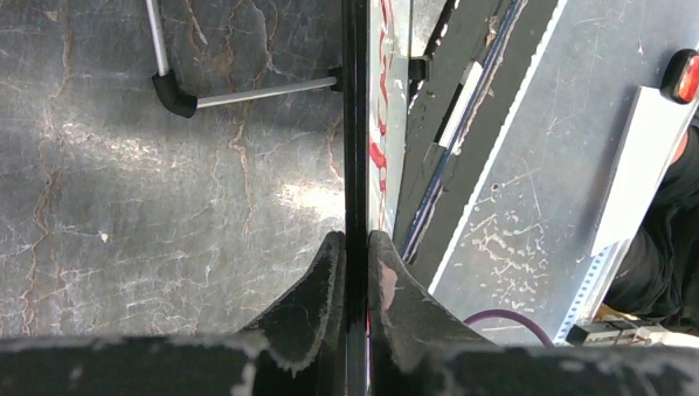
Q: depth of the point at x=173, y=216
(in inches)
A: The depth is 10.8 inches.
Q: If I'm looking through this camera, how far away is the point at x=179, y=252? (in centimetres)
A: 28.6 centimetres.
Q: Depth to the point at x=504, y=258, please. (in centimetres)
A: Depth: 52.5 centimetres.
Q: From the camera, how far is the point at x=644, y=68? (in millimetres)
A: Maybe 570 millimetres.
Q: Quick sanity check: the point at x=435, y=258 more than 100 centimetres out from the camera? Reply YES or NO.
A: NO.
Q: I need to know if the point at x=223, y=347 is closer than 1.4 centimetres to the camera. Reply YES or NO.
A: NO.
